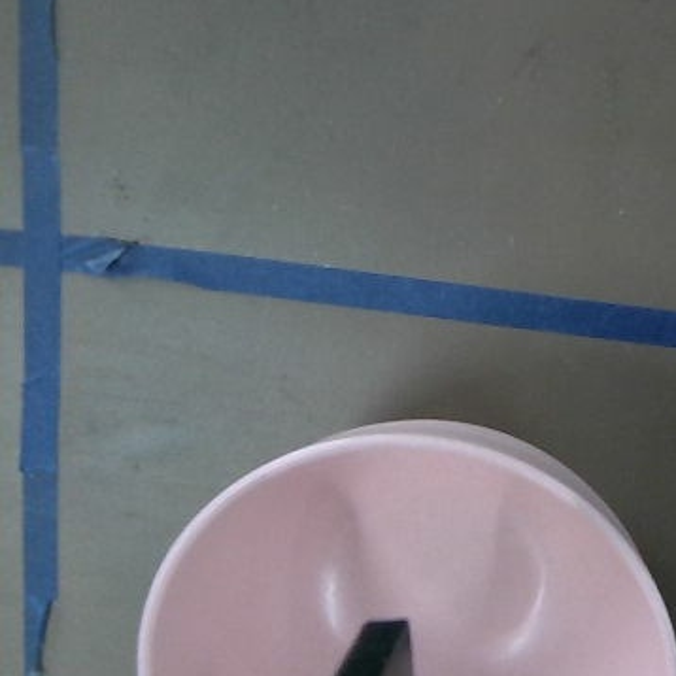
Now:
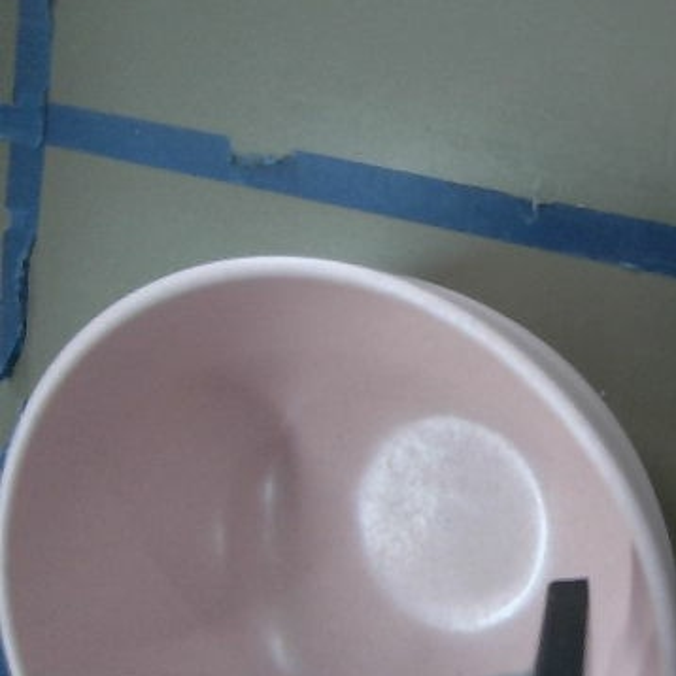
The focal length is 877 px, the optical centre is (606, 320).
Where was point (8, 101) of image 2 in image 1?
out of view
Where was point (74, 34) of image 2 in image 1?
out of view
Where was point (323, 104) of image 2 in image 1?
out of view
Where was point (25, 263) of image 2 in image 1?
out of view
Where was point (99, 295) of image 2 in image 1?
out of view
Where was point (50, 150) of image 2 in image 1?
out of view
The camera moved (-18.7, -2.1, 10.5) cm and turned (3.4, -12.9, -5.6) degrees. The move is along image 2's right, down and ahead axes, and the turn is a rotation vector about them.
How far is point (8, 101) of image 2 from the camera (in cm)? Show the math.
Same point in image 1: out of view, so can't triangulate
Estimated depth ≈ 20.2 cm
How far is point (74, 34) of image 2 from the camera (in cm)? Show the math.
Same point in image 1: out of view, so can't triangulate
Estimated depth ≈ 19.5 cm
